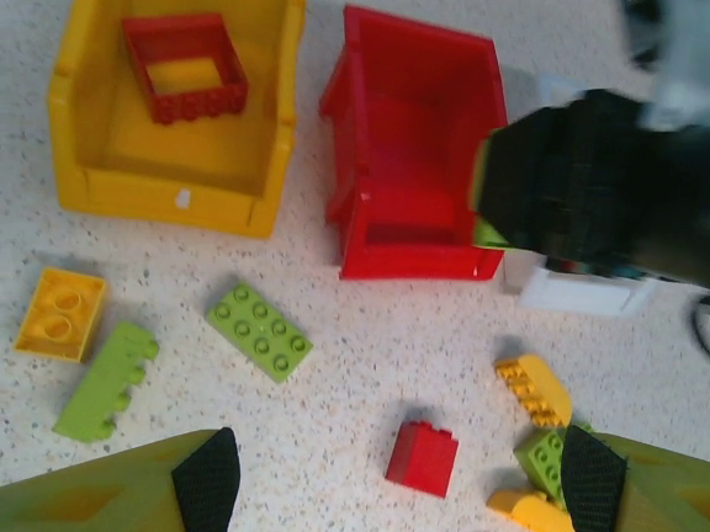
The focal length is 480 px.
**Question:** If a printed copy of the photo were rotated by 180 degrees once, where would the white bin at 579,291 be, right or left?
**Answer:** left

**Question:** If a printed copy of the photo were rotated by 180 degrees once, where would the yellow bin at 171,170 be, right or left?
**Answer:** right

